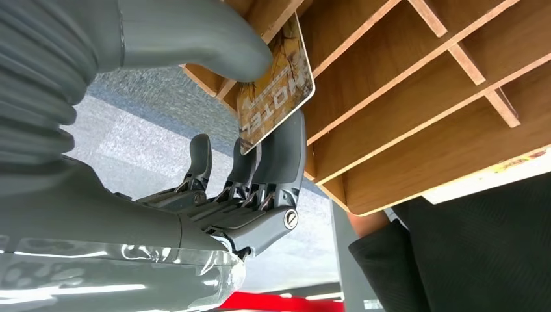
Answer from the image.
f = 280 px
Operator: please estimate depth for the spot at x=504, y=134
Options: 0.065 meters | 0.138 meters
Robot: 0.138 meters
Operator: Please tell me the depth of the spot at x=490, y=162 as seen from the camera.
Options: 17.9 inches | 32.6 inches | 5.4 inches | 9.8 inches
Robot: 5.4 inches
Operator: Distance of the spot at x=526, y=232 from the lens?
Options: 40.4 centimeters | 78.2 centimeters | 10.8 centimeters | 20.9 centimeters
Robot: 40.4 centimeters
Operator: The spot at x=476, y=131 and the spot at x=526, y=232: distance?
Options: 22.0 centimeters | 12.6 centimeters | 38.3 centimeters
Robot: 38.3 centimeters
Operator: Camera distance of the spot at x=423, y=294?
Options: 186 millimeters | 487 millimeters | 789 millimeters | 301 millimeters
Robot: 487 millimeters
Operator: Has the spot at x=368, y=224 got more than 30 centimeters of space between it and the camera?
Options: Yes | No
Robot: Yes
